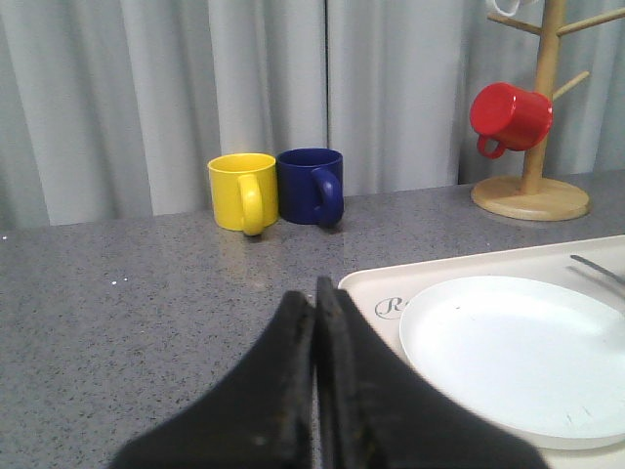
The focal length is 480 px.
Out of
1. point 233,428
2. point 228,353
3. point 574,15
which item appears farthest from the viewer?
point 574,15

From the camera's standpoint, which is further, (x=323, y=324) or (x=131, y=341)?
(x=131, y=341)

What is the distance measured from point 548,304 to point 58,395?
404 millimetres

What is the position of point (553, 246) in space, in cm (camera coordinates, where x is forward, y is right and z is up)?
(51.8, 25.7, -3.6)

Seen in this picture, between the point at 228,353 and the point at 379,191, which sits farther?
the point at 379,191

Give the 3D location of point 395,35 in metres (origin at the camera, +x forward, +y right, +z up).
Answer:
(0.654, 0.111, 0.241)

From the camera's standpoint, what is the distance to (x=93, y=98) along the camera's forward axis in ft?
2.085

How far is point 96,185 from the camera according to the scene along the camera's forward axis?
0.660 metres

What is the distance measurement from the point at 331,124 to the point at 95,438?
48.0 centimetres

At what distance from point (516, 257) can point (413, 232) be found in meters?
0.126

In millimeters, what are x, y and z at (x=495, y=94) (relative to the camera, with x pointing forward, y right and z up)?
(577, 218, 142)

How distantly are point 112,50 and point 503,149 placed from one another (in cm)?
51.8

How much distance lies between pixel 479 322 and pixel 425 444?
1.262 feet

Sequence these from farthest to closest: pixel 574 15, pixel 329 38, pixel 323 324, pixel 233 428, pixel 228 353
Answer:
pixel 574 15 > pixel 329 38 > pixel 228 353 > pixel 323 324 > pixel 233 428

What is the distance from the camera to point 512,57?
696 mm

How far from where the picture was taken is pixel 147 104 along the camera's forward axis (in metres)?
0.621

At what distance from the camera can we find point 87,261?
1.828ft

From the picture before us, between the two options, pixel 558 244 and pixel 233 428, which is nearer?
pixel 233 428

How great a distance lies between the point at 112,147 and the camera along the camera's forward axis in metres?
0.665

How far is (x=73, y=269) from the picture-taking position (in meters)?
0.541

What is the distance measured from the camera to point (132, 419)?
1.092 feet

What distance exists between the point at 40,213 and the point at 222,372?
1.460 ft

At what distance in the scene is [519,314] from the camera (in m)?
0.423
